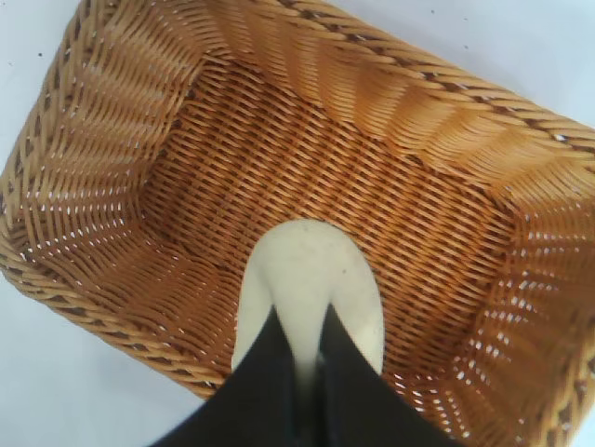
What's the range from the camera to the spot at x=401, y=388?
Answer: Maybe 27.8 cm.
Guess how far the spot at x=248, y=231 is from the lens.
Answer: The depth is 28.9 cm.
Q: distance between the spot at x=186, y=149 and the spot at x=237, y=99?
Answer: About 4.4 cm apart.
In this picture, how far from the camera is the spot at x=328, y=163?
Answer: Close to 28.5 cm.
